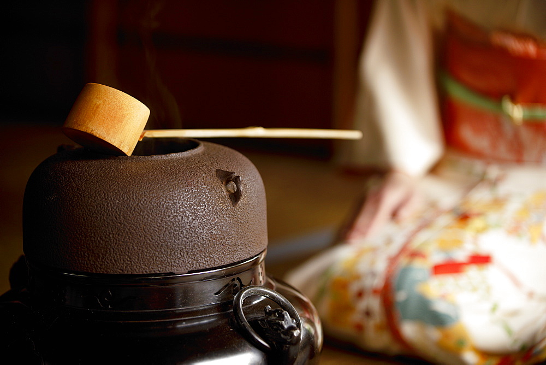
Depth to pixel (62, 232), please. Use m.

0.728 metres

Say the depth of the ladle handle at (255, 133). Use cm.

82.5 centimetres

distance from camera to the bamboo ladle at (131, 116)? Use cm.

76.0 centimetres

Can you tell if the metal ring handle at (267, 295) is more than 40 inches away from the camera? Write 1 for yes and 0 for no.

0

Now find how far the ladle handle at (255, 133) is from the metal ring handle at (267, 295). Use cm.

16.2 centimetres

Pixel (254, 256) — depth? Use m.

0.786 metres

